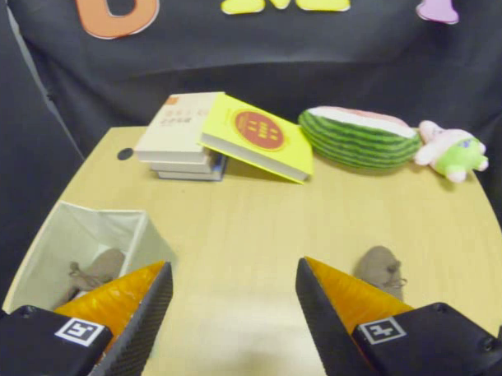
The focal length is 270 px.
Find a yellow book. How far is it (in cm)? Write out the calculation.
Pixel: (257, 136)
Endpoints: (207, 116), (312, 162)
Span in the image = √((312 - 207)² + (162 - 116)²) = 115 px
True span ≈ 26.4 cm
Depth = focal length · true span / span in the image = 270 · 26.4 / 115 = 62.0 cm
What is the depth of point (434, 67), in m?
0.61
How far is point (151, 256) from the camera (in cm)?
38.3
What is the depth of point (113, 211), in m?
0.38
